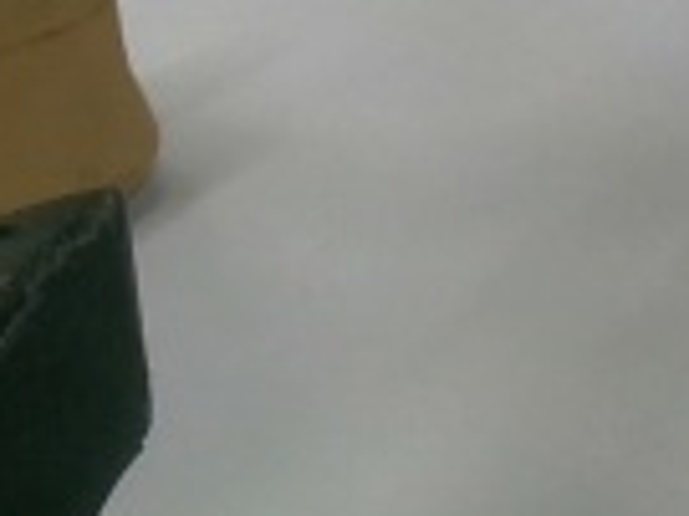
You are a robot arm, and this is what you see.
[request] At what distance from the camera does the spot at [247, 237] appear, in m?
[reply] 0.308m
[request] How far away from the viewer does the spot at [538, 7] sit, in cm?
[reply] 42.1cm
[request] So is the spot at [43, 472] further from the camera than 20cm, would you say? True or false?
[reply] false
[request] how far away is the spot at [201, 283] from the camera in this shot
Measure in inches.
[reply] 11.5in
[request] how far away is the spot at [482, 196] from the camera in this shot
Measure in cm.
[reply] 32.2cm
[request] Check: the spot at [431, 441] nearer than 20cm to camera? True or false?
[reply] false
